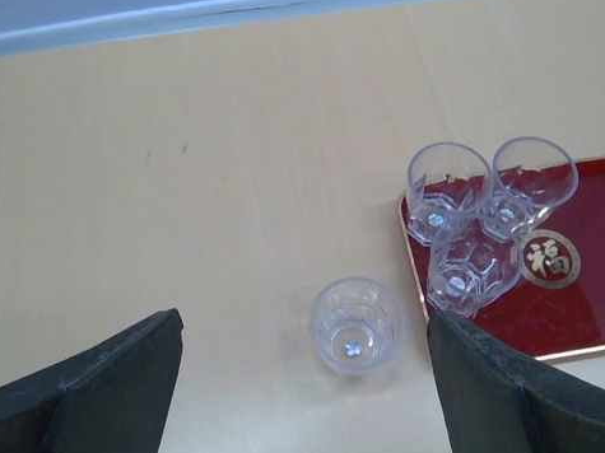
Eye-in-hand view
Input: Which side edge of the image is the gold emblem not close to, left or right?
1: left
2: right
Output: 1
Input: Which side of centre, left or right, is the only one the gold emblem is absent from?
1: left
2: right
Output: 1
